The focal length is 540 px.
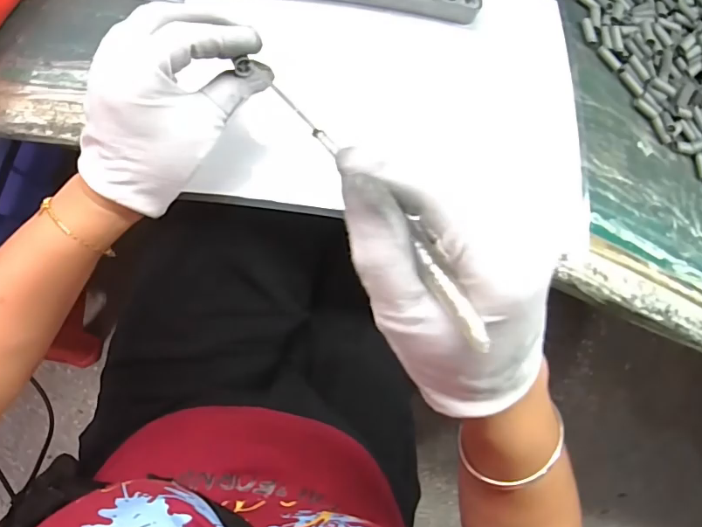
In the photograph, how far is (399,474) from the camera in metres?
0.450

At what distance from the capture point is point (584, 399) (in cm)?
132.1

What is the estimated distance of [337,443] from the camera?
1.321ft

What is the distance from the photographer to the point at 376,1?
357mm

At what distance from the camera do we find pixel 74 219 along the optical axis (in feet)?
0.848

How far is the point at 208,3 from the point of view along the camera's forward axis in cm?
34.8

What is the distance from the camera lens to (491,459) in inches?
9.67
